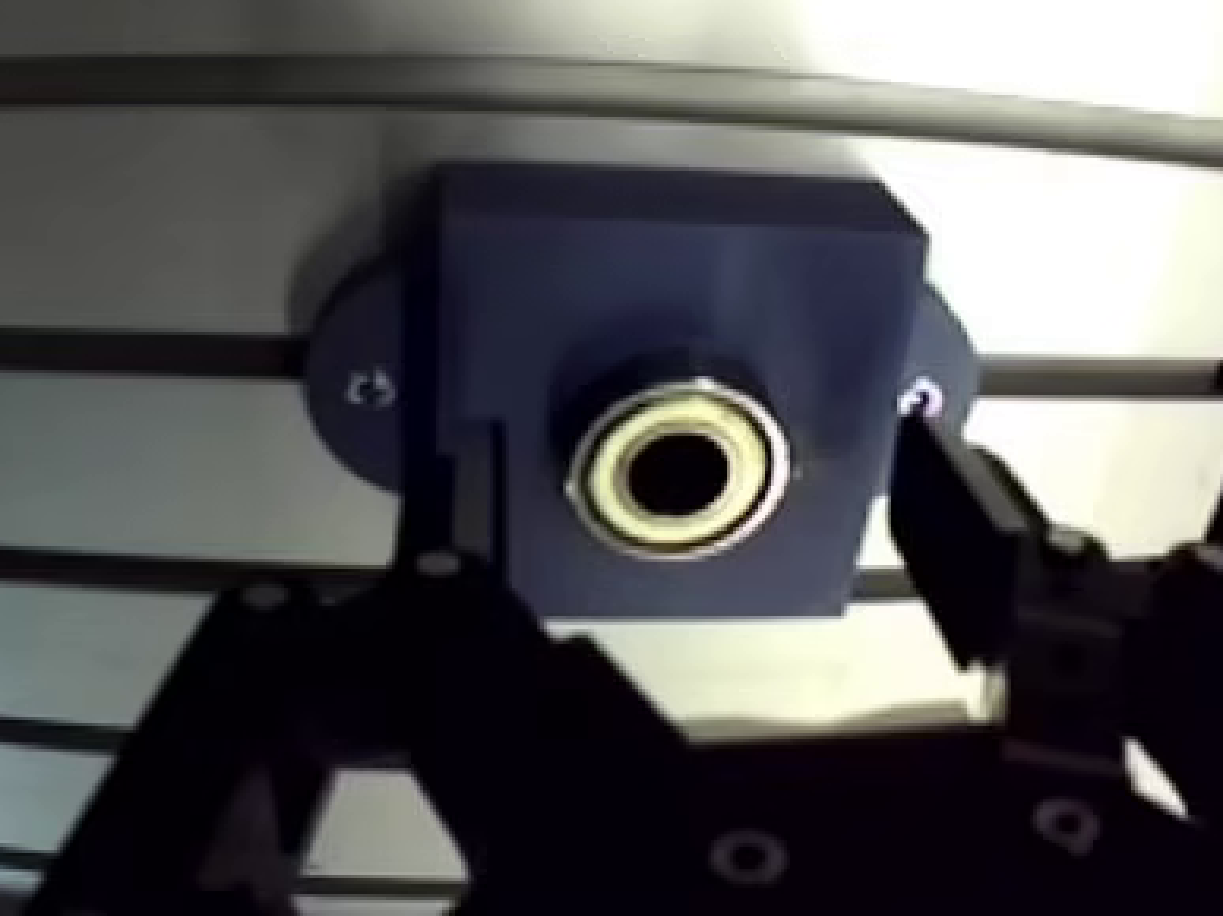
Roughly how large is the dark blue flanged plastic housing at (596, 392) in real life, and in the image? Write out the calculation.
Real size ~ 9.7 cm
Endpoints: (304, 383), (895, 402)
Size in pixels = sqrt((895 - 304)**2 + (402 - 383)**2) = 591 px
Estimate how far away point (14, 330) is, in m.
0.216
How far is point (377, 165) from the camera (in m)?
0.196
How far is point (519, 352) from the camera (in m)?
0.183
